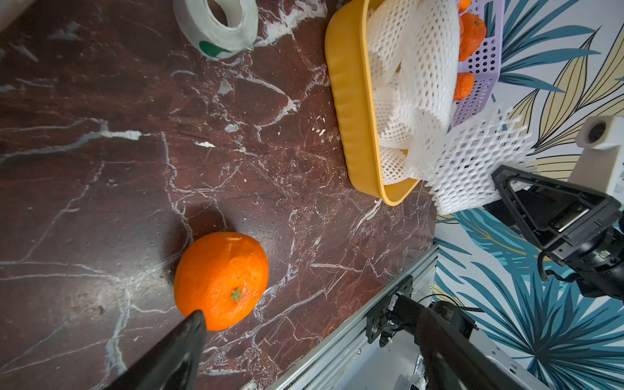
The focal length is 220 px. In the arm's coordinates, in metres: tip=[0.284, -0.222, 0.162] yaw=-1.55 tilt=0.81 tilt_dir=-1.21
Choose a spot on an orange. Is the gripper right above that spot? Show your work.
Orange: pixel (222, 272)
Going straight down, the gripper lands at: (211, 238)
Error right in the picture: about -0.001 m
Error up in the picture: about -0.019 m
Picture right, in the arm's axes = (cos(yaw), sin(yaw)) = (cos(-1.55), sin(-1.55)) = (0.021, -1.000)
Picture up, in the arm's axes = (-sin(yaw), cos(yaw)) = (1.000, 0.021)
Move = error right * picture right + error up * picture up = -0.001 * (0.021, -1.000) + (-0.019) * (1.000, 0.021) = (-0.019, 0.001) m
Target = tip + move = (0.284, -0.222) + (-0.019, 0.001) = (0.265, -0.221) m
Distance to move = sqrt((-0.019)^2 + 0.001^2) = 0.019 m
Lined up (within 0.02 m)? 0.019 < 0.02, so yes
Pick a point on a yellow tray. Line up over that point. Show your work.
Yellow tray: pixel (345, 35)
Going straight down, the gripper lands at: (211, 238)
Error right in the picture: about 0.143 m
Error up in the picture: about 0.168 m
Picture right, in the arm's axes = (cos(yaw), sin(yaw)) = (cos(-1.55), sin(-1.55)) = (0.021, -1.000)
Picture up, in the arm's axes = (-sin(yaw), cos(yaw)) = (1.000, 0.021)
Move = error right * picture right + error up * picture up = 0.143 * (0.021, -1.000) + 0.168 * (1.000, 0.021) = (0.171, -0.139) m
Target = tip + move = (0.284, -0.222) + (0.171, -0.139) = (0.455, -0.361) m
Distance to move = sqrt(0.171^2 + (-0.139)^2) = 0.220 m
Lined up to begin with (within 0.02 m)? 0.220 >= 0.02, so no
